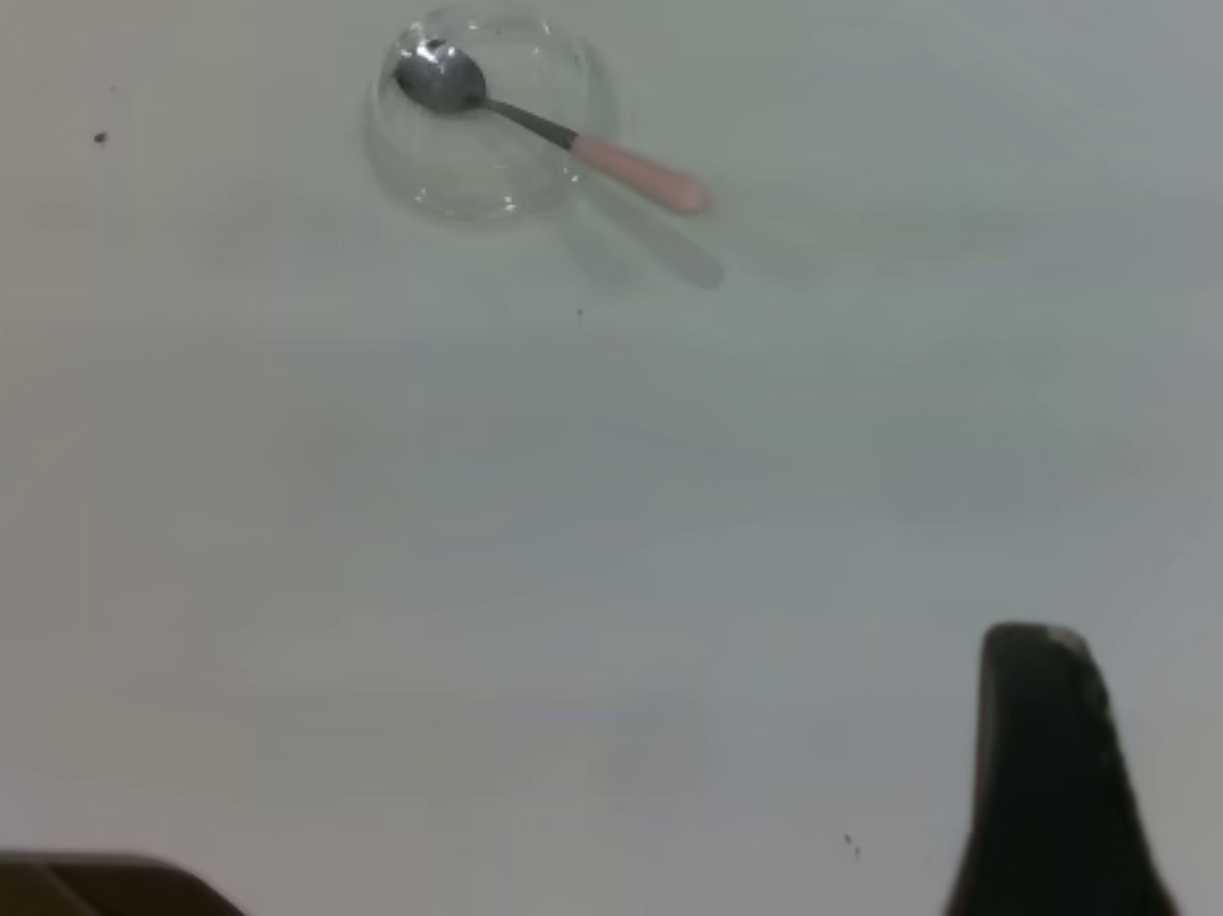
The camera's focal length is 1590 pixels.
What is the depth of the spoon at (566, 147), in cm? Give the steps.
Real span ~ 11.9 cm
Edges: (400, 56), (687, 214)
Span in pixels = sqrt((687 - 400)**2 + (214 - 56)**2) = 328 px
Distance = focal length * real span / span in pixels = 1590 * 11.9 / 328 = 57.7 cm
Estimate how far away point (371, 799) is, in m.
0.448
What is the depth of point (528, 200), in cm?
54.0
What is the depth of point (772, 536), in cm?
48.2
